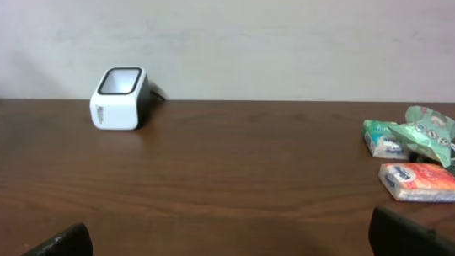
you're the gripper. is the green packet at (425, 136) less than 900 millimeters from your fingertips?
Yes
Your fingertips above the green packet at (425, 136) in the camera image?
No
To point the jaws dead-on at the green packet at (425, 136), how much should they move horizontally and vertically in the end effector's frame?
266 millimeters to the right; 73 millimeters down
